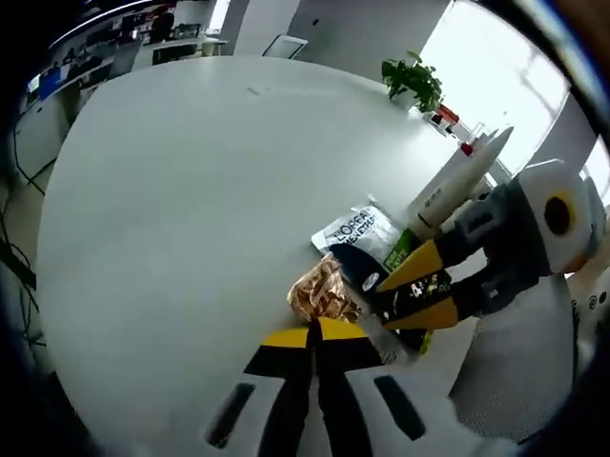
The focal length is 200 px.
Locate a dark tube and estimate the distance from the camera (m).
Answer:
(416, 297), 0.176 m

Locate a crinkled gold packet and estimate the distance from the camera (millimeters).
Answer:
(322, 290), 131 millimeters

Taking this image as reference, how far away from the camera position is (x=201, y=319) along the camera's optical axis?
0.113m

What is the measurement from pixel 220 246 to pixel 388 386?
0.146 m

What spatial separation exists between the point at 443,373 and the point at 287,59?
1.304 m

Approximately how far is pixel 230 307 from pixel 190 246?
59mm

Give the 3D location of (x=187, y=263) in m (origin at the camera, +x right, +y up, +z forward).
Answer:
(-0.093, -0.027, 0.131)

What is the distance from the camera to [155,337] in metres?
0.092

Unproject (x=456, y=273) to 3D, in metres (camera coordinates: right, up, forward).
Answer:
(0.204, -0.064, 0.221)

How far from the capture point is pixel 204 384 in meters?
0.087

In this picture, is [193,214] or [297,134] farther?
[297,134]

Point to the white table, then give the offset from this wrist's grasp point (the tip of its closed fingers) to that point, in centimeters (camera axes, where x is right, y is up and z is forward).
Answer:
(172,190), offset (-13.1, 8.7, 3.7)

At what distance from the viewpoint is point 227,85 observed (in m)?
0.354

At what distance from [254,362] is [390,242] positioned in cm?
18.5

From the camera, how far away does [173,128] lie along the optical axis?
8.47 inches

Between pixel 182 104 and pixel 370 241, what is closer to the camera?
pixel 370 241

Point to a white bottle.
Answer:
(457,186)

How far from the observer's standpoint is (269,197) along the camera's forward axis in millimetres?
194

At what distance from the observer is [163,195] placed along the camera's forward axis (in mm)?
155

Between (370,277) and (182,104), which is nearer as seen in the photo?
(370,277)

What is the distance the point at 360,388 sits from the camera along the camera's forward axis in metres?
0.044

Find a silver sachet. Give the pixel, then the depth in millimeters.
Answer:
(355, 228), 202 millimeters
